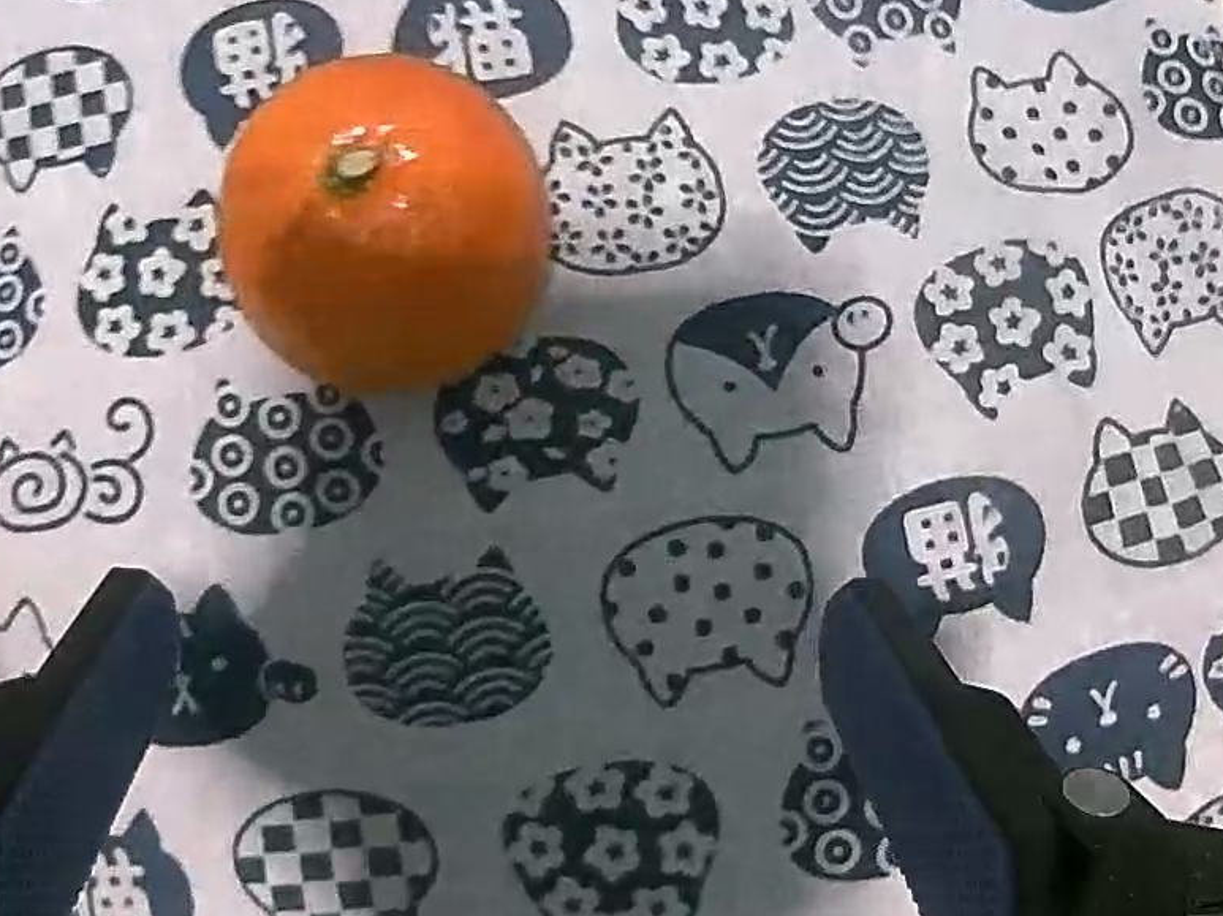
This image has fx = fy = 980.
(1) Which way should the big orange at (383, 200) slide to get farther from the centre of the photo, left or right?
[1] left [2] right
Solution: [1]
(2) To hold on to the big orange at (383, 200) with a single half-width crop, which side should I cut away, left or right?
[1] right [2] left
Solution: [1]
